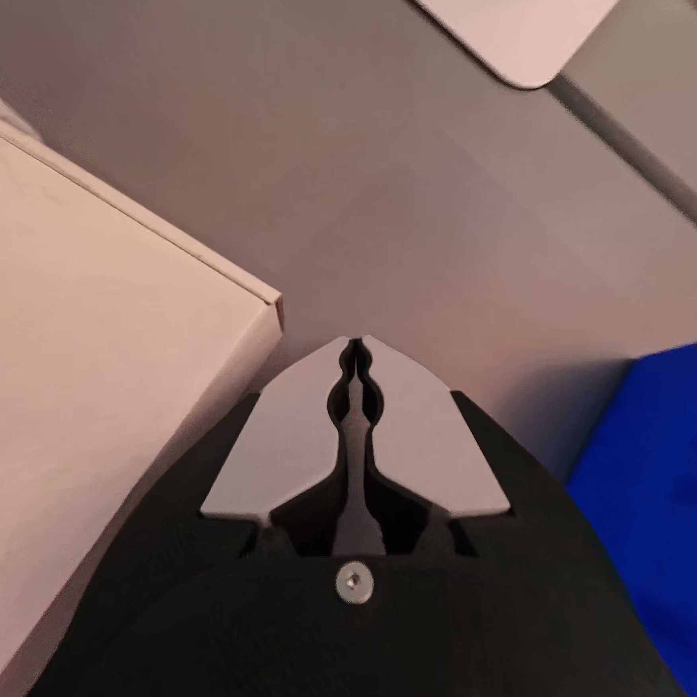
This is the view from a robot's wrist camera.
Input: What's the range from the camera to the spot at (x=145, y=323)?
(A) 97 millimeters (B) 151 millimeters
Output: A
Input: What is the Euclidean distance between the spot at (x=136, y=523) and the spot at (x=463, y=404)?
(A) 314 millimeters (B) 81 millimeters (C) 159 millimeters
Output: B
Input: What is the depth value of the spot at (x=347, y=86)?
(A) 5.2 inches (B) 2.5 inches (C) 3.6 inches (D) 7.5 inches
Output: D
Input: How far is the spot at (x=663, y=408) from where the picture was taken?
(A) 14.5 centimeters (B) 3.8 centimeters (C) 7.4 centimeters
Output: A
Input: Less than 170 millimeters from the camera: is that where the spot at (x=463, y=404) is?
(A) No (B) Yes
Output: B
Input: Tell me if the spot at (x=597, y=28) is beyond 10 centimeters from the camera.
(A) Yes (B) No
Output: A
